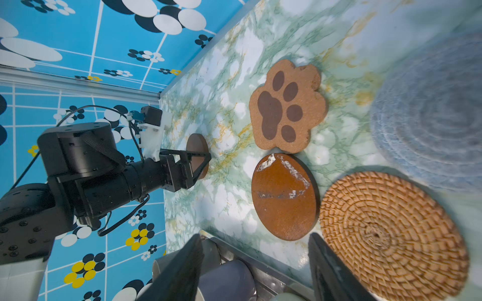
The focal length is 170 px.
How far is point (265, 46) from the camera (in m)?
0.25
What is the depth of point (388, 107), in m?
0.14
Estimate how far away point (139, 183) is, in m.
0.28
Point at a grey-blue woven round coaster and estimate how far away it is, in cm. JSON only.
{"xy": [425, 124], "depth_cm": 12.9}
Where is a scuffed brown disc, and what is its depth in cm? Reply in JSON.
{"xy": [285, 193], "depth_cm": 22.1}
